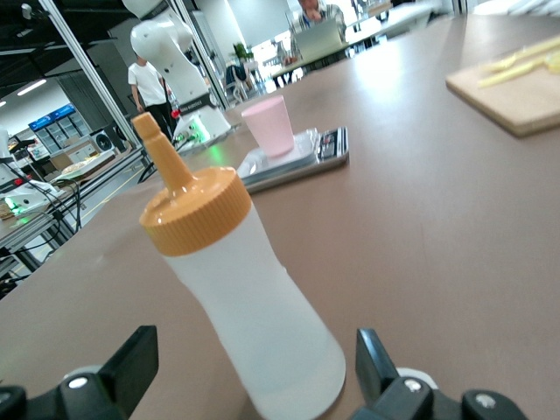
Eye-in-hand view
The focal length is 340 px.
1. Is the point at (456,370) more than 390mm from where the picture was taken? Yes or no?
no
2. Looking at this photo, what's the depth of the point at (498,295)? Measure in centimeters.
23cm, roughly.
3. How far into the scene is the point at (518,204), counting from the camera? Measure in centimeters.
30cm from the camera.
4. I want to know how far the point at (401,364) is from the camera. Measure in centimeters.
21cm, roughly.
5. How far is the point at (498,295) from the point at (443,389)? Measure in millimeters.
The distance is about 81mm.
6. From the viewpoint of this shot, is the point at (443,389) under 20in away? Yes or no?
yes
